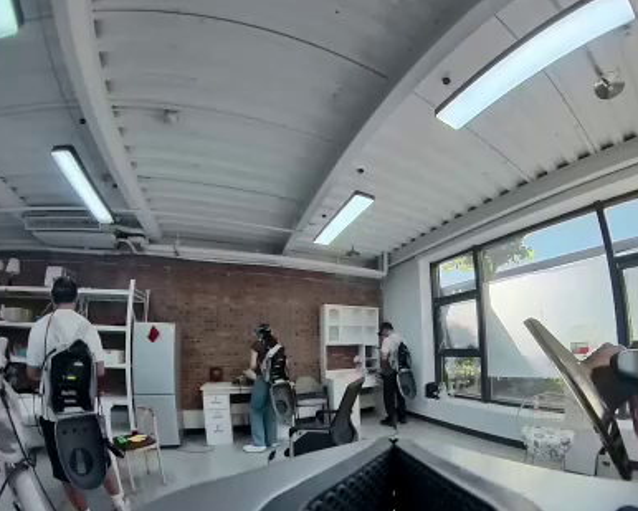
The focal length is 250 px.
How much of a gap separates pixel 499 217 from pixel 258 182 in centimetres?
273.5

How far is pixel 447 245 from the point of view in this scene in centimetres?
328.4

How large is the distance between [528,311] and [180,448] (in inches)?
177.44

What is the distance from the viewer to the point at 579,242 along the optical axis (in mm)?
1751

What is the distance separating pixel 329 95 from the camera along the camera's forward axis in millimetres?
1701

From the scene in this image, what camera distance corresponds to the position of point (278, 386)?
2.763m

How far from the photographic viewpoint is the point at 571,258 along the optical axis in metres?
1.804

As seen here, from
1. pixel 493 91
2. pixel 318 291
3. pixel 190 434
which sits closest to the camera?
pixel 493 91

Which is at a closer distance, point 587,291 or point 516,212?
point 587,291

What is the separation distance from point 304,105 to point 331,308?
2959mm

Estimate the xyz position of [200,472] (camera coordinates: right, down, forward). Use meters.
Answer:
(-1.329, 1.973, 1.899)

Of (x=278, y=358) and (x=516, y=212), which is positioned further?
(x=278, y=358)

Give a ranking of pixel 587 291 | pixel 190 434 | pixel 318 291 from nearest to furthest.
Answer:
pixel 587 291 < pixel 190 434 < pixel 318 291

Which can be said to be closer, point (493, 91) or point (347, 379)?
point (493, 91)

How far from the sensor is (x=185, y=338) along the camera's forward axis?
345.2 cm

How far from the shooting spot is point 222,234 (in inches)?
156.57

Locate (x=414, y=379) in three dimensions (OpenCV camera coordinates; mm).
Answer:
(1391, 1886, 3291)

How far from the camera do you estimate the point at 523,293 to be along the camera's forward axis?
228.1 cm

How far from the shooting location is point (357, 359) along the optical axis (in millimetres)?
3971

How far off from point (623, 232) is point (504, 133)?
5.169ft

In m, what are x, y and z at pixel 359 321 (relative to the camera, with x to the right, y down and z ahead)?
(0.658, 1.112, 4.113)

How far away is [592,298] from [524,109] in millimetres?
1918

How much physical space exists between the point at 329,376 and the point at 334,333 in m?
0.696
